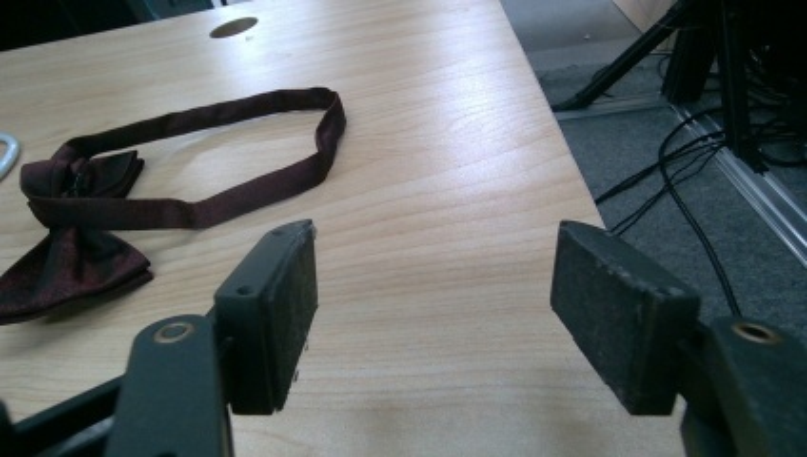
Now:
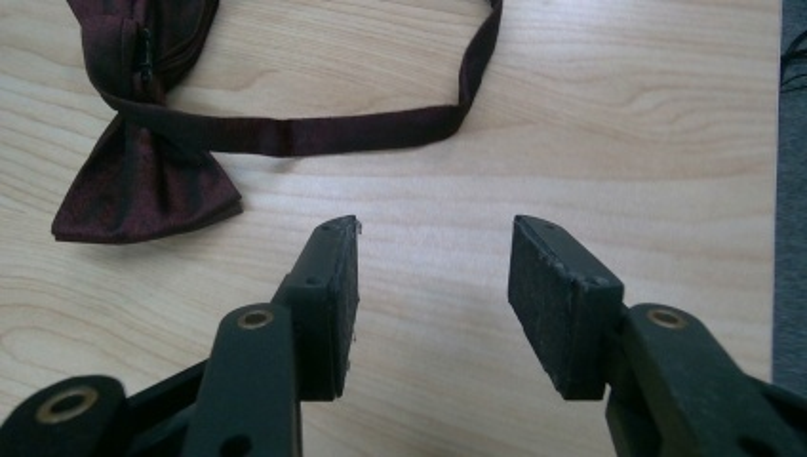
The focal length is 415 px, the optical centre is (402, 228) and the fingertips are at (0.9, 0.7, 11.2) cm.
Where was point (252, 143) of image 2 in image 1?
[157, 218]
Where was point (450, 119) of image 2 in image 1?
[318, 167]
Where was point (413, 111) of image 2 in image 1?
[289, 167]
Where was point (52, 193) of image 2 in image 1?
out of view
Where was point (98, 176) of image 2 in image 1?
[22, 276]
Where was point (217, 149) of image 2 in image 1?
[128, 228]
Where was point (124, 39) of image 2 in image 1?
[55, 170]
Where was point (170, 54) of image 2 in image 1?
[100, 191]
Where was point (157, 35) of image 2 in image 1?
[91, 184]
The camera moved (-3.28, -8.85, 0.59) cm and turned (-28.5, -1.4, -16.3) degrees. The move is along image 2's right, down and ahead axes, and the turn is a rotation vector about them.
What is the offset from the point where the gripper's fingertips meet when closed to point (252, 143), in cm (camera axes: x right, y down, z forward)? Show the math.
In image 1: (157, 218)
Lens distortion: small
Without the rotation = (157, 218) rotated by (28.5, 1.4, 16.3) degrees = (171, -93)
Parallax in y = -93 - 143 = -236 px
Pixels from centre = -93 - 228 = -321 px
Depth = (focal length * move down - pixels from centre * move ahead) / parallax = (415 * (-8.85) - (-321) * 0.59) / (-236) = (-3672.75 - (-189.39)) / (-236) = -3483.36 / (-236) = 14.8 cm
Right of the camera = (x - centre x) * depth / focal length = (252 - 402) * 14.8 / 415 = -5.3 cm
Down from the camera = (y - centre y) * depth / focal length = (143 - 228) * 14.8 / 415 = -3.0 cm
Offset = (right, down, depth) - fingertips = (-5.3, -3.0, 14.8) - (0.9, 0.7, 11.2) = (-6.2, -3.7, 3.6) cm
Would closing now pinch that exact spot? no
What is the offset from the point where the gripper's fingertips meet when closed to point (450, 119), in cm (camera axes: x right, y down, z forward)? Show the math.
In image 1: (318, 167)
Lens distortion: small
Without the rotation = (318, 167) rotated by (28.5, 1.4, 16.3) degrees = (369, -107)
Parallax in y = -107 - 119 = -226 px
Pixels from centre = -107 - 228 = -335 px
Depth = (focal length * move down - pixels from centre * move ahead) / parallax = (415 * (-8.85) - (-335) * 0.59) / (-226) = (-3672.75 - (-197.65)) / (-226) = -3475.1 / (-226) = 15.4 cm
Right of the camera = (x - centre x) * depth / focal length = (450 - 402) * 15.4 / 415 = 1.8 cm
Down from the camera = (y - centre y) * depth / focal length = (119 - 228) * 15.4 / 415 = -4.0 cm
Offset = (right, down, depth) - fingertips = (1.8, -4.0, 15.4) - (0.9, 0.7, 11.2) = (0.9, -4.7, 4.2) cm
Would closing now pinch that exact spot? no
